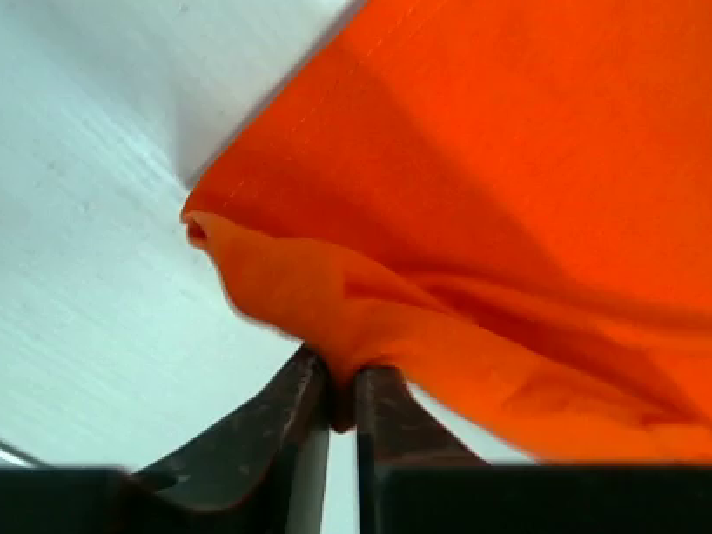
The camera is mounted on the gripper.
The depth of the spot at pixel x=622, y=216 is 26 cm.
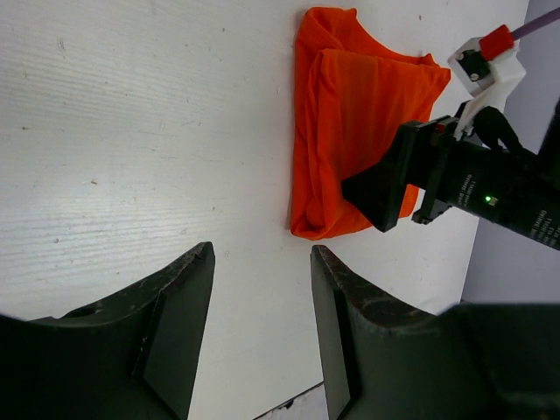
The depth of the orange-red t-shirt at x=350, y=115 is 33 cm.
